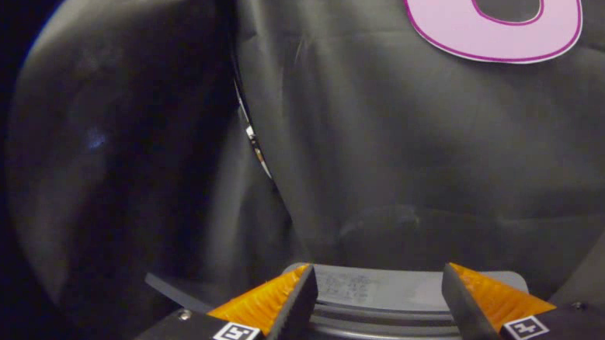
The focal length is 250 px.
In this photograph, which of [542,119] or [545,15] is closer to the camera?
[545,15]

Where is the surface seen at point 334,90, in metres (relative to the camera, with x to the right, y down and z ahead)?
(0.033, -0.108, 0.289)

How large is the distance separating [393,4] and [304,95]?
0.162 m

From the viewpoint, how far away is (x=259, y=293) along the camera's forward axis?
113mm

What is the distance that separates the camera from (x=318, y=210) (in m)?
0.367

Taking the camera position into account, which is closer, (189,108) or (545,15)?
(545,15)

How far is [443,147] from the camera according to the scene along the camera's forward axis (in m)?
0.258

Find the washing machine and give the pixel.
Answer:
[384, 327]

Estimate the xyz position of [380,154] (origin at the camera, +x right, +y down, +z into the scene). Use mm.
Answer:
(95, -22, 303)

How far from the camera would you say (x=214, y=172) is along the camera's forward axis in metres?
0.348

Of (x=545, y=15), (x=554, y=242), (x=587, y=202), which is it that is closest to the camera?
(x=545, y=15)

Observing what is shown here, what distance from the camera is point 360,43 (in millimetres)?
246

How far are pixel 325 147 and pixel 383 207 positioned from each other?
12.4 cm

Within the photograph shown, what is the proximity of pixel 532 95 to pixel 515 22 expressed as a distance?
94mm

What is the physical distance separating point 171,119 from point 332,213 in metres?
0.269

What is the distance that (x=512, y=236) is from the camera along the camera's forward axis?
0.804ft

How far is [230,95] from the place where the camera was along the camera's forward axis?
1.078 ft

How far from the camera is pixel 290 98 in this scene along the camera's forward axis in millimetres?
310
